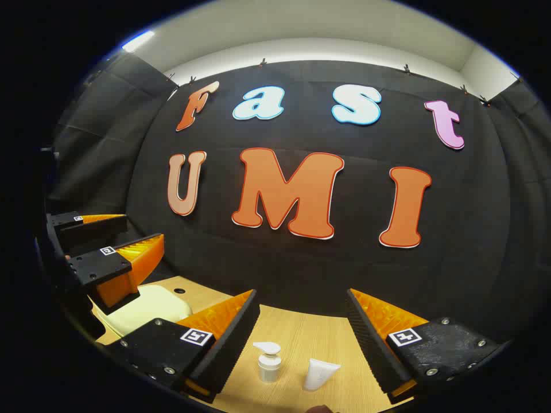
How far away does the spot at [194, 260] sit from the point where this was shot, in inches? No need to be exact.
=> about 30 in
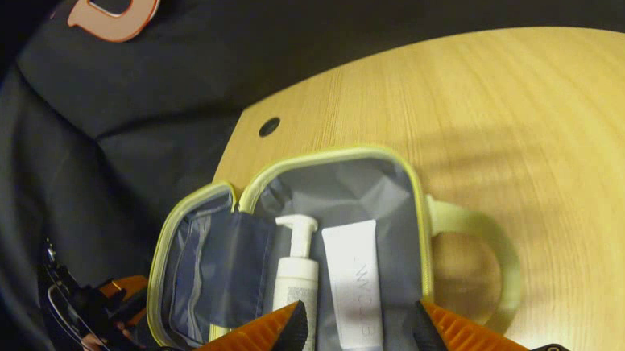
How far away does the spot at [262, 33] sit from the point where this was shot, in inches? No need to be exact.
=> about 16 in
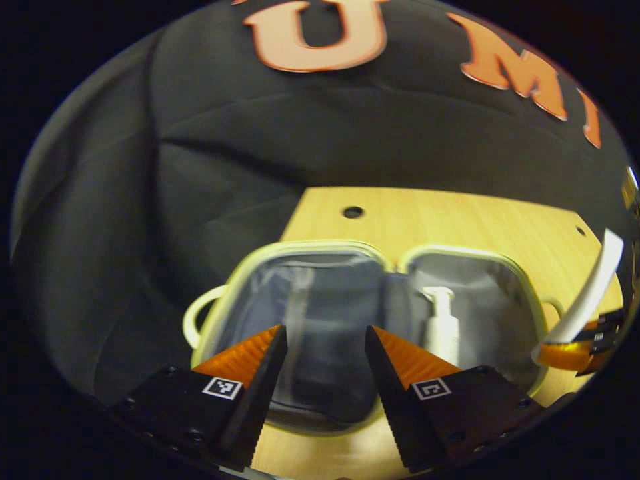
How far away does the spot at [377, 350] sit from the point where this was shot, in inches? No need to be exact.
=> about 4 in
